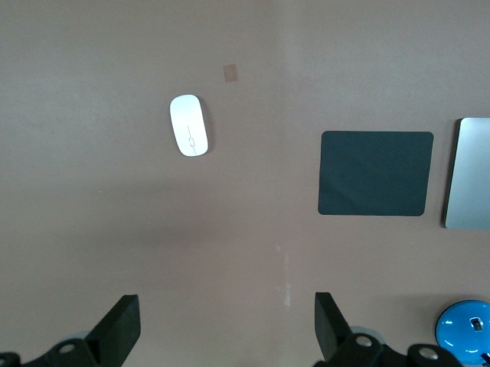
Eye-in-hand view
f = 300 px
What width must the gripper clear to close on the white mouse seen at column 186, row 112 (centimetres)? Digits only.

5.7

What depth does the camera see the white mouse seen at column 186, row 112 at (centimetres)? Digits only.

55.0

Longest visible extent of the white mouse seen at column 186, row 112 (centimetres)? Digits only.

11.1

